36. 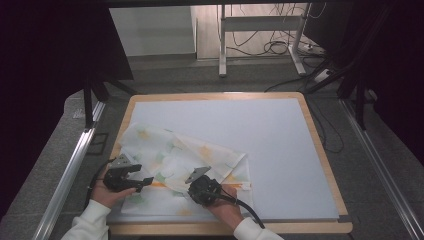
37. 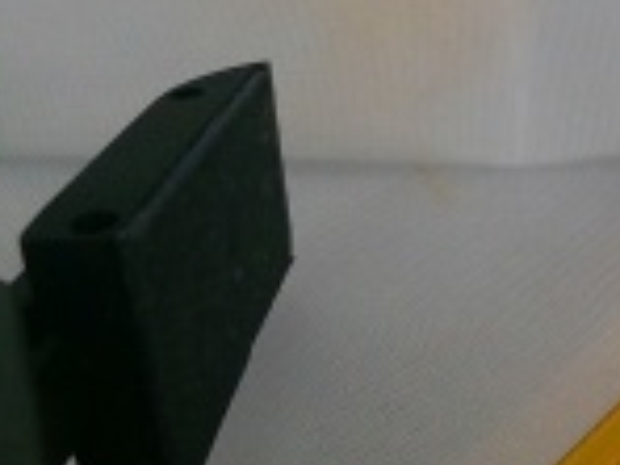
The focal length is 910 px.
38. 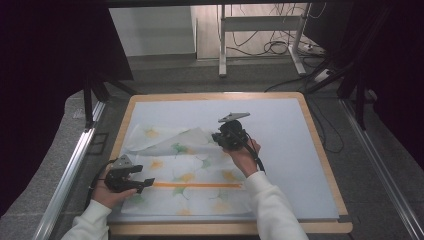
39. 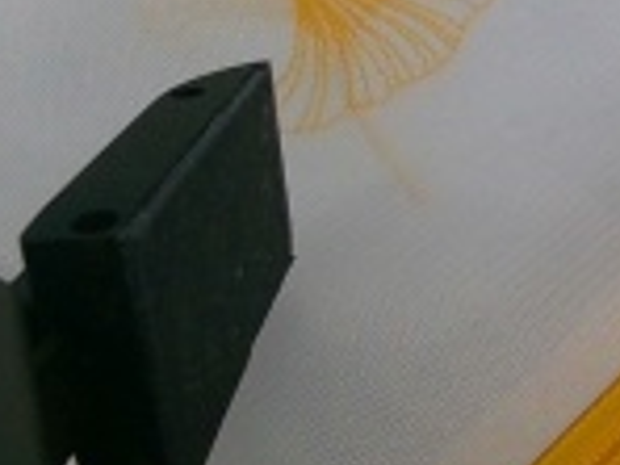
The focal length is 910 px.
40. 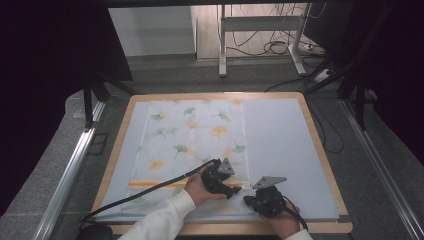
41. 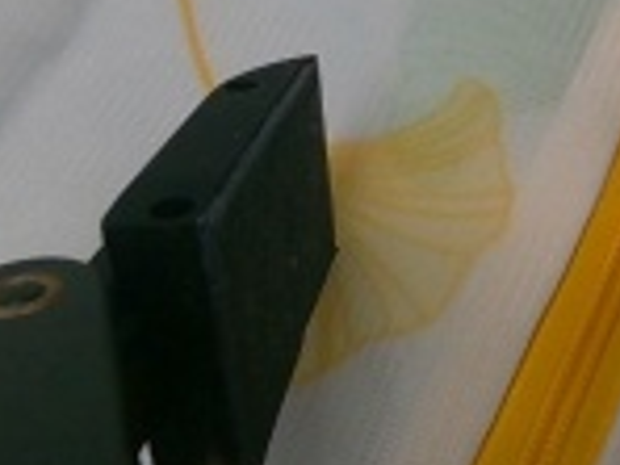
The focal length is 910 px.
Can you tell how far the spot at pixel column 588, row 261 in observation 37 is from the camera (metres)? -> 0.126
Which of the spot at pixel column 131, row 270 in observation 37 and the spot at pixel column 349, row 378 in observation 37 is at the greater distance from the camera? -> spot at pixel column 349, row 378 in observation 37
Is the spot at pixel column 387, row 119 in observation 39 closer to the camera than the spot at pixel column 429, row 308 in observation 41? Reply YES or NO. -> NO
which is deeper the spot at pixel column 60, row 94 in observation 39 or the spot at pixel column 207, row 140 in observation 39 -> spot at pixel column 60, row 94 in observation 39
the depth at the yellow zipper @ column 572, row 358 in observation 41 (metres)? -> 0.099
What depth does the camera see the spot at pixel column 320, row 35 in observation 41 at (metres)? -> 0.118
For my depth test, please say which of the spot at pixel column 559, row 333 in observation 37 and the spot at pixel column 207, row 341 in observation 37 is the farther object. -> spot at pixel column 559, row 333 in observation 37
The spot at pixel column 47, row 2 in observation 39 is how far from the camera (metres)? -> 0.148
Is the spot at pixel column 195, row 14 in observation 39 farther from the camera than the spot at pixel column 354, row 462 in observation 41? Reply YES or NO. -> YES
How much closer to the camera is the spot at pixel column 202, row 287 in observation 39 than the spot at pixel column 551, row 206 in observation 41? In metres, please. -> 0.025
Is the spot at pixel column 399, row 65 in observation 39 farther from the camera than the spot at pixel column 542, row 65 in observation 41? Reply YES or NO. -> YES
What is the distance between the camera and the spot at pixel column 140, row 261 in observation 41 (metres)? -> 0.073
